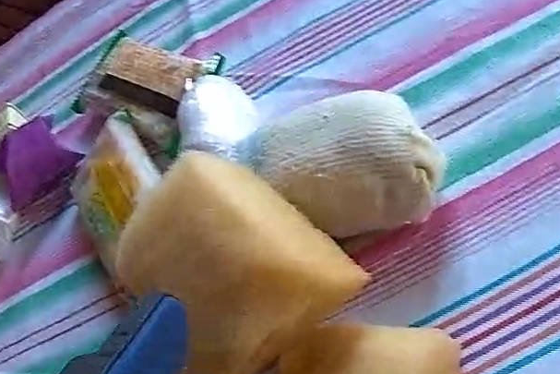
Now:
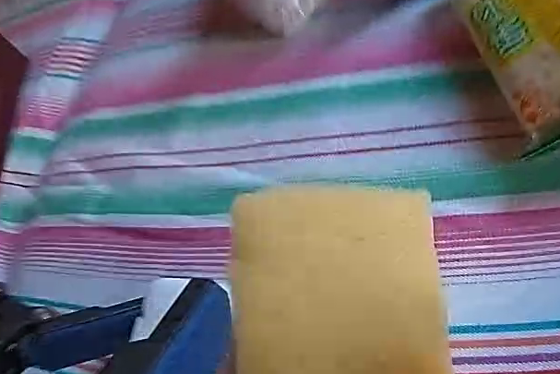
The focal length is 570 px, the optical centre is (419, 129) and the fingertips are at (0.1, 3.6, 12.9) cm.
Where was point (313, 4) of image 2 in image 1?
[9, 232]
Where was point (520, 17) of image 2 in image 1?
[107, 211]
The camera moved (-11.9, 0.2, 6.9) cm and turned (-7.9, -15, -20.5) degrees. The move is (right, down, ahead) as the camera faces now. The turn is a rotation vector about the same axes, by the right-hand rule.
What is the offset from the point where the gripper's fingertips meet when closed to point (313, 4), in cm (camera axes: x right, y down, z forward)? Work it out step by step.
Match in image 1: (9, 232)
Lens distortion: too large to triangulate
Depth ≈ 25.9 cm
Right of the camera ≈ -5.0 cm
Down from the camera ≈ -5.8 cm
Offset = (right, down, depth) − fingertips = (-5.0, -5.8, 25.9) − (0.1, 3.6, 12.9) = (-5.1, -9.4, 13.0) cm
Between the fingers? no
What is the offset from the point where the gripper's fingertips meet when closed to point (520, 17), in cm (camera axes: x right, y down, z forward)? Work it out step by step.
Match in image 1: (107, 211)
Lens distortion: too large to triangulate
Depth ≈ 20.4 cm
Right of the camera = (x − centre x) × depth ÷ focal length = (520 − 419) × 20.4 ÷ 570 = 3.6 cm
Down from the camera = (y − centre y) × depth ÷ focal length = (17 − 129) × 20.4 ÷ 570 = -4.0 cm
Offset = (right, down, depth) − fingertips = (3.6, -4.0, 20.4) − (0.1, 3.6, 12.9) = (3.5, -7.6, 7.5) cm
Between the fingers? no
